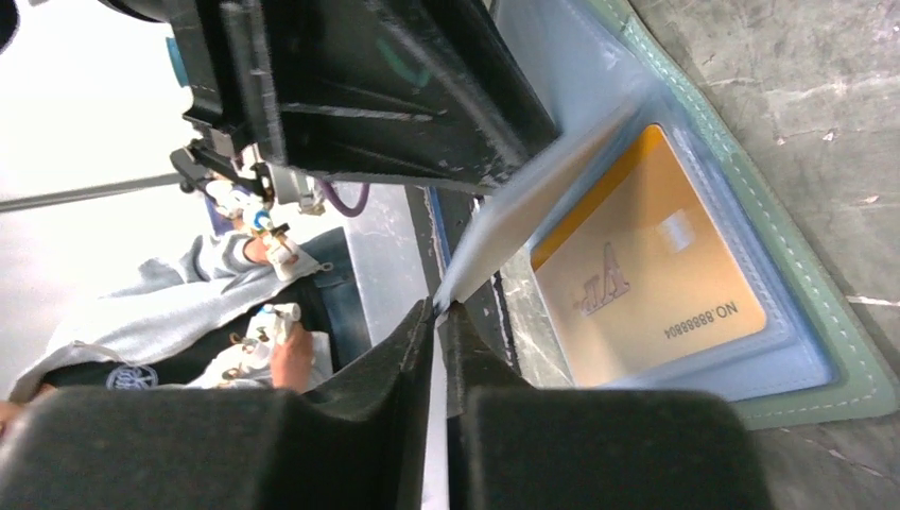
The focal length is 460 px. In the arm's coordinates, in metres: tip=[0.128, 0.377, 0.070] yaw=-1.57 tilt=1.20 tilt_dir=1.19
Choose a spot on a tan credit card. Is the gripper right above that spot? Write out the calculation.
Tan credit card: pixel (646, 265)
Going straight down, the gripper lands at: (588, 273)
Offset right in the image ≈ 0.025 m
Offset up in the image ≈ 0.018 m
Image right, in the arm's axes = (cos(yaw), sin(yaw)) = (cos(-1.57), sin(-1.57)) = (0.001, -1.000)
Image up, in the arm's axes = (-sin(yaw), cos(yaw)) = (1.000, 0.001)
Move = offset right × image right + offset up × image up = 0.025 × (0.001, -1.000) + 0.018 × (1.000, 0.001) = (0.018, -0.025) m
Target = tip + move = (0.128, 0.377) + (0.018, -0.025) = (0.146, 0.352) m
Distance to move = √(0.018² + (-0.025)²) = 0.031 m
Lined up (within 0.02 m)? 0.031 ≥ 0.02, so no
